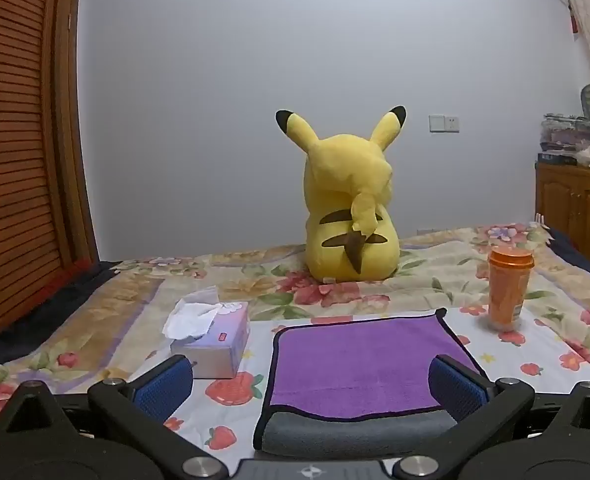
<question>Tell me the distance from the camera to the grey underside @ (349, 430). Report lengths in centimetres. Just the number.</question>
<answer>33.4</answer>
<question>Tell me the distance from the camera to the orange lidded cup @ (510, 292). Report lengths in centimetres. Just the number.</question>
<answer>51.1</answer>
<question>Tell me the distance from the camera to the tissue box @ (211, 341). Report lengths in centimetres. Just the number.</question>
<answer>48.1</answer>
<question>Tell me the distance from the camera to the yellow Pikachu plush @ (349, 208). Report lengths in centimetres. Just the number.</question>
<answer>84.8</answer>
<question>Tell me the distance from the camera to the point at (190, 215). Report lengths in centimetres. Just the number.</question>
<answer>187.4</answer>
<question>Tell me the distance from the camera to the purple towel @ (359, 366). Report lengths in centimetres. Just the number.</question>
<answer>48.2</answer>
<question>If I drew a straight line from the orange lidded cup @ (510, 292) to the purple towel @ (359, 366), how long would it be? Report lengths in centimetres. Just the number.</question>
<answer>27.4</answer>
